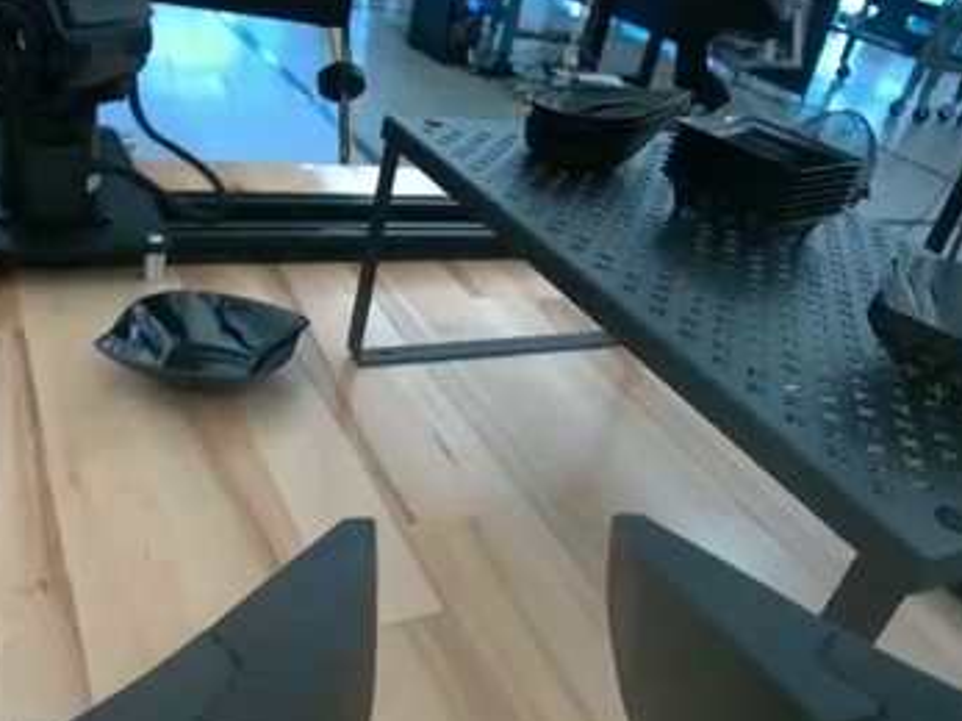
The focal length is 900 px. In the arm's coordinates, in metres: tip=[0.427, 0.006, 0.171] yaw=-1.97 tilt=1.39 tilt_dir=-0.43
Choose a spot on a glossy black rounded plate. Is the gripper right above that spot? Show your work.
Glossy black rounded plate: pixel (206, 339)
Going straight down, the gripper lands: below the image
Offset right in the image ≈ -0.090 m
Offset up in the image ≈ 0.313 m
Image right, in the arm's axes = (cos(yaw), sin(yaw)) = (cos(-1.97), sin(-1.97)) = (-0.389, -0.921)
Image up, in the arm's axes = (-sin(yaw), cos(yaw)) = (0.921, -0.389)
Move = offset right * image right + offset up * image up = -0.090 * (-0.389, -0.921) + 0.313 * (0.921, -0.389) = (0.323, -0.039) m
New position = tip + move = (0.427, 0.006) + (0.323, -0.039) = (0.750, -0.033) m
Length of the move = sqrt(0.323^2 + (-0.039)^2) = 0.325 m
Lined up (within 0.02 m)? 0.325 >= 0.02, so no
